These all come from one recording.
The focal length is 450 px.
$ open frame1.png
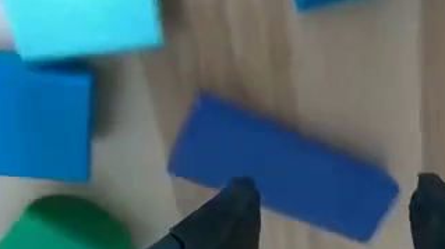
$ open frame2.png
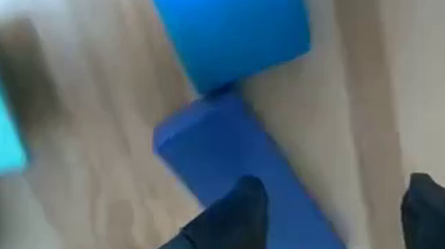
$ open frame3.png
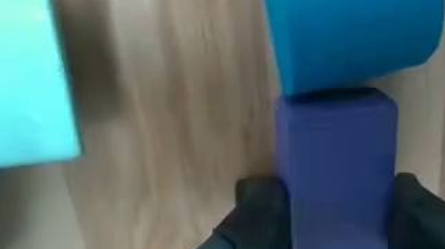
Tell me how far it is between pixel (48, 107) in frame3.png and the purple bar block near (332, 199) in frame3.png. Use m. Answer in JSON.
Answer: {"value_m": 0.06}
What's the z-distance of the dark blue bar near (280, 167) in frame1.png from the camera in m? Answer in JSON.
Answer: {"value_m": 0.15}
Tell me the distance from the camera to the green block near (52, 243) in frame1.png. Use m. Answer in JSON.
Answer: {"value_m": 0.14}
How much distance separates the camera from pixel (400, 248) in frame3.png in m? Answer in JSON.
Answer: {"value_m": 0.08}
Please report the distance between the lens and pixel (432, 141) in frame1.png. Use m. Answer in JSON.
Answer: {"value_m": 0.16}
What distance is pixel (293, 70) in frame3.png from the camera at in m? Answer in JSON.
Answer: {"value_m": 0.08}
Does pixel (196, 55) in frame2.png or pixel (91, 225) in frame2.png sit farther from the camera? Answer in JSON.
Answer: {"value": "pixel (91, 225) in frame2.png"}
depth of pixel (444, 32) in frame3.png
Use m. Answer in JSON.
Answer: {"value_m": 0.09}
